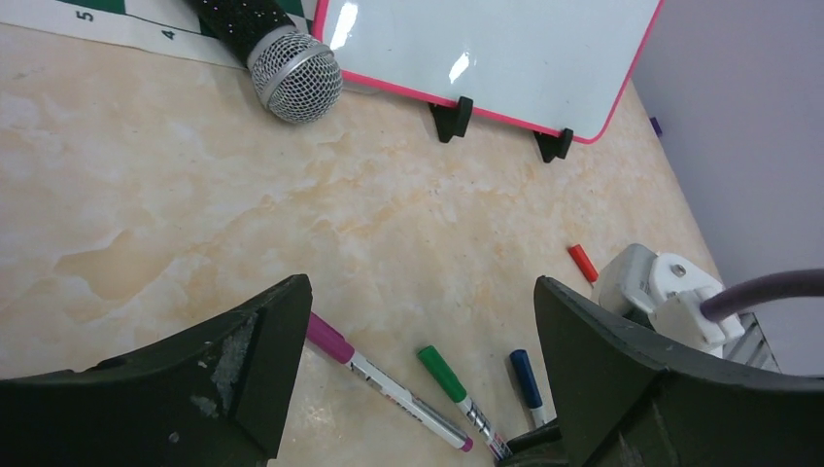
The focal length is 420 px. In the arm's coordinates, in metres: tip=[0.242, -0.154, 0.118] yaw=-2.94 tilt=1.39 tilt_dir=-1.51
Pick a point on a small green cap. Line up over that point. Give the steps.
Small green cap: pixel (430, 357)
Spot straight below the gripper: (303, 342)
Error right in the image: about 0.082 m
Error up in the image: about 0.000 m
Image right, in the arm's axes = (cos(yaw), sin(yaw)) = (cos(-2.94), sin(-2.94)) = (-0.980, -0.200)
Image up, in the arm's axes = (-sin(yaw), cos(yaw)) = (0.200, -0.980)
Move = error right * image right + error up * image up = 0.082 * (-0.980, -0.200) + 0.000 * (0.200, -0.980) = (-0.080, -0.016) m
New position = tip + move = (0.242, -0.154) + (-0.080, -0.016) = (0.162, -0.170) m
Length of the move = sqrt((-0.080)^2 + (-0.016)^2) = 0.082 m
Lined up to begin with (within 0.02 m)? 0.082 >= 0.02, so no
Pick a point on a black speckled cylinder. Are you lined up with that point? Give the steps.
Black speckled cylinder: pixel (241, 19)
Spot straight below the gripper: (303, 342)
Error right in the image: about -0.074 m
Error up in the image: about 0.158 m
Image right, in the arm's axes = (cos(yaw), sin(yaw)) = (cos(-2.94), sin(-2.94)) = (-0.980, -0.200)
Image up, in the arm's axes = (-sin(yaw), cos(yaw)) = (0.200, -0.980)
Move = error right * image right + error up * image up = -0.074 * (-0.980, -0.200) + 0.158 * (0.200, -0.980) = (0.104, -0.140) m
New position = tip + move = (0.242, -0.154) + (0.104, -0.140) = (0.346, -0.294) m
Length of the move = sqrt(0.104^2 + (-0.140)^2) = 0.174 m
Lined up (within 0.02 m)? 0.174 >= 0.02, so no
